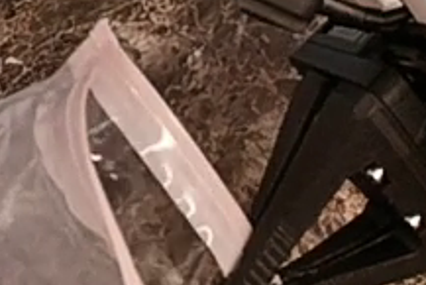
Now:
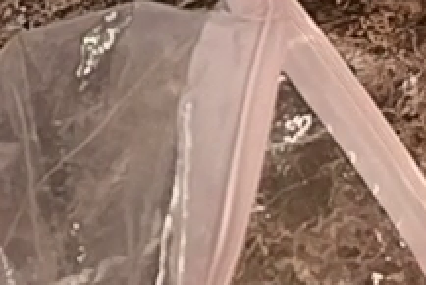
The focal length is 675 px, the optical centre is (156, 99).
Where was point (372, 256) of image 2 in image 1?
[173, 229]
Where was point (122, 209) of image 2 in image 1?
out of view
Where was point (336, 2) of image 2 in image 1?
out of view
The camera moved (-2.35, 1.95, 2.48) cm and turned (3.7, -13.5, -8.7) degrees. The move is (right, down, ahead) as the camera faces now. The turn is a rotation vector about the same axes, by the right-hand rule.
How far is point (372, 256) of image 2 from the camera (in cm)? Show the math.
Same point in image 1: (173, 229)
Lens distortion: too large to triangulate
Depth ≈ 27.6 cm
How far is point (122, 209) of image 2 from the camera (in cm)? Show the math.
Same point in image 1: out of view, so can't triangulate
Depth ≈ 28.2 cm
